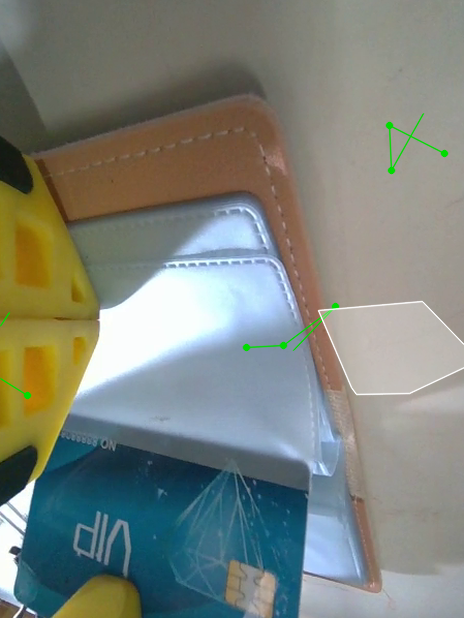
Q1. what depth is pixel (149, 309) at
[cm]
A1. 8.8

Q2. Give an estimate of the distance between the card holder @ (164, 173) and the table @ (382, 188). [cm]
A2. 3.4

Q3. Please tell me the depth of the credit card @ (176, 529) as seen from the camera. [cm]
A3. 11.0

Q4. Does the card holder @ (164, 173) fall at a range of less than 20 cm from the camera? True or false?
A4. True.

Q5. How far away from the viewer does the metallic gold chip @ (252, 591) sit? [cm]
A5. 9.9

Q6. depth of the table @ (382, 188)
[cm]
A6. 6.0

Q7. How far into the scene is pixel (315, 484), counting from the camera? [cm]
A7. 11.3

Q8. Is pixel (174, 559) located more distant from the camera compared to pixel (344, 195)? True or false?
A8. True.

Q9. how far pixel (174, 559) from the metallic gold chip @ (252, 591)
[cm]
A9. 2.2

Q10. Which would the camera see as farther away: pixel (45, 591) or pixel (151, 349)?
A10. pixel (45, 591)

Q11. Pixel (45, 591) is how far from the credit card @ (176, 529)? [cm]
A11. 4.6

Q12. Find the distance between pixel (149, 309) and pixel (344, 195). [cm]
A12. 4.7

